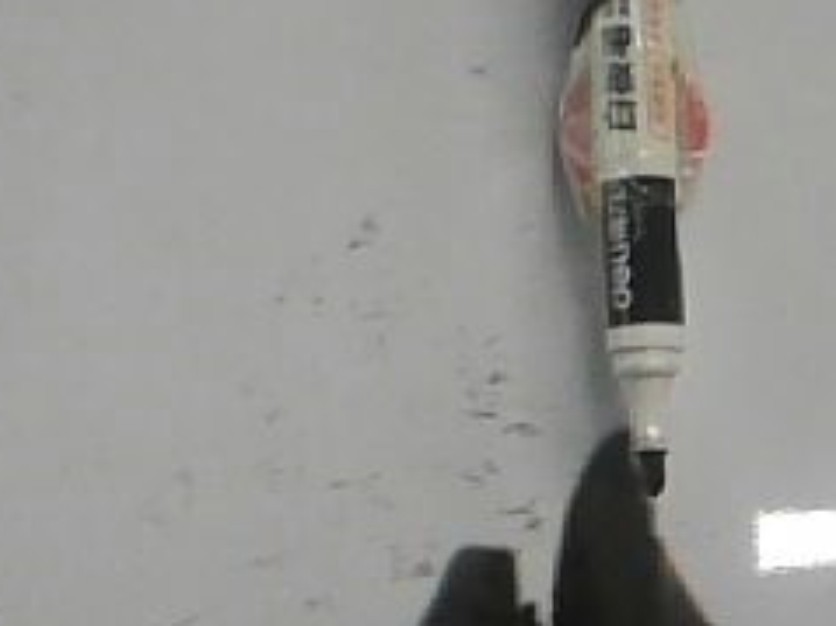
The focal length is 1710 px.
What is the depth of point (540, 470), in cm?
33.5
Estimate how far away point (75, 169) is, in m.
0.350
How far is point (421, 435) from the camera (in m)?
0.337
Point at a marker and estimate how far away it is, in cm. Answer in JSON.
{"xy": [627, 127], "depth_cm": 32.2}
